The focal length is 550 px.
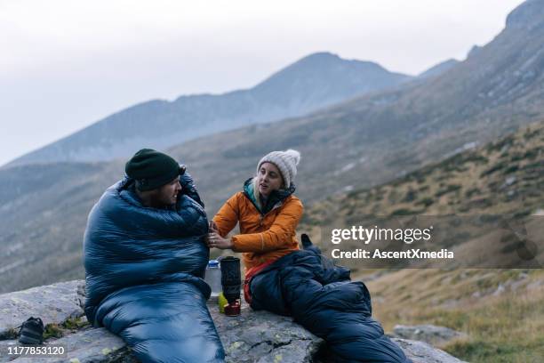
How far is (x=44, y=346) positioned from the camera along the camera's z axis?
5.18 meters

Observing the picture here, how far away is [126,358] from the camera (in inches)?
195

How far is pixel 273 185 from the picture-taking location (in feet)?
19.9

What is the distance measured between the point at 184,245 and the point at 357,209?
44710 millimetres

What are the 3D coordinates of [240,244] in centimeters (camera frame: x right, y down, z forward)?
(-33, 66, 579)

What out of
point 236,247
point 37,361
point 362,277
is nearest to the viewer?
point 37,361

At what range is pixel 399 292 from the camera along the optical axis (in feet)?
71.5

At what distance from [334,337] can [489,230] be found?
21775 mm

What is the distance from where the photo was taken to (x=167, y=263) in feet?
18.0

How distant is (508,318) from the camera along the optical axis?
12242 millimetres

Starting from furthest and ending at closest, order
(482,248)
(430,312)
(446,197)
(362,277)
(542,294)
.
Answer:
(446,197)
(362,277)
(482,248)
(430,312)
(542,294)

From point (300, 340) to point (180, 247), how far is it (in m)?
1.55

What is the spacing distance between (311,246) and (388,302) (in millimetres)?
14961

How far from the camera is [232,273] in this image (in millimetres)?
6035

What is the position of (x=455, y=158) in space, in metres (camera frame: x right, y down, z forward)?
(17.26, -2.13, 52.09)

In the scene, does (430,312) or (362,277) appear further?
(362,277)

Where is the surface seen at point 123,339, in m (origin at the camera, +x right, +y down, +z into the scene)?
(-1.37, 1.45, 5.10)

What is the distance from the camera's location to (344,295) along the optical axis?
228 inches

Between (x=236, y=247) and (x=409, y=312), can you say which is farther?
(x=409, y=312)

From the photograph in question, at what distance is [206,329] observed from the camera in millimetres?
5055

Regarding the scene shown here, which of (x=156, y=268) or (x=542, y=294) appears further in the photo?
(x=542, y=294)

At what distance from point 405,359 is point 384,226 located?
95.3ft

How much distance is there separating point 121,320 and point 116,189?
136cm
